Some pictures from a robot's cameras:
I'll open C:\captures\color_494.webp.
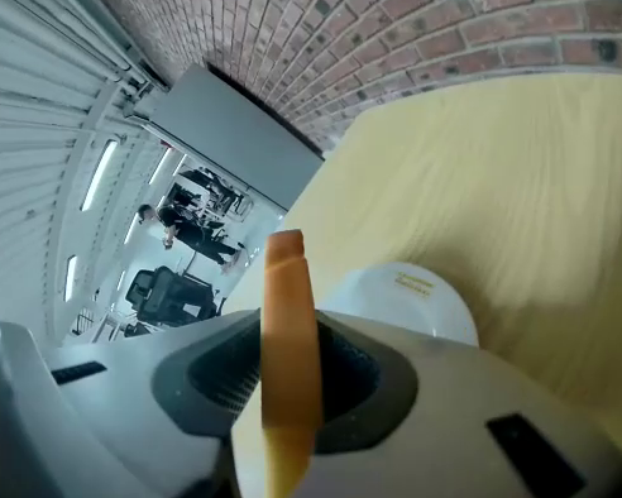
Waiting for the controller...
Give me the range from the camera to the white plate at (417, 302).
14.1 centimeters
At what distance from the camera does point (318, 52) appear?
45.5 centimeters
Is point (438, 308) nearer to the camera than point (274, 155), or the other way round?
point (438, 308)
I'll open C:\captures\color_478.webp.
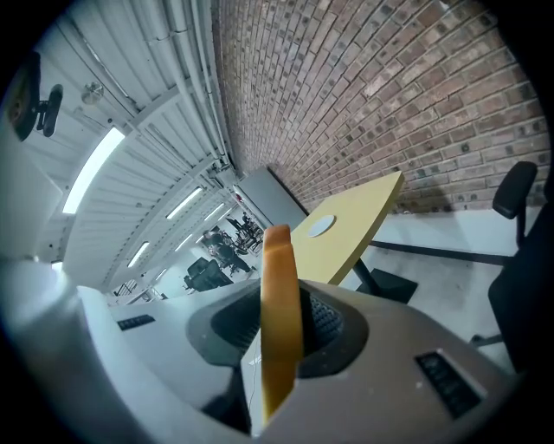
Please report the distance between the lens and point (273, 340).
6.4 centimeters
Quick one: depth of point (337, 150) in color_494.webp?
39.5 centimeters
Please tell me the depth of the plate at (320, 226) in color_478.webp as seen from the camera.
60.8 centimeters
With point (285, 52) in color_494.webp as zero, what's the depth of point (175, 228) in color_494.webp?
197.8 centimeters
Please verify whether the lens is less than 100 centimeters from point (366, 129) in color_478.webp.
yes
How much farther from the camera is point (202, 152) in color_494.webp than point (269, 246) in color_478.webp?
96.4 centimeters
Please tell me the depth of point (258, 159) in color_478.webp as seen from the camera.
213.7 centimeters
